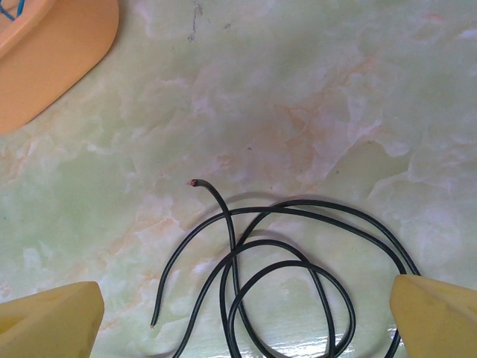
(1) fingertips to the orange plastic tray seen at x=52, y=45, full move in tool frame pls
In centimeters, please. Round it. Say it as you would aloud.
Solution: ten centimetres left, seven centimetres up and ten centimetres forward
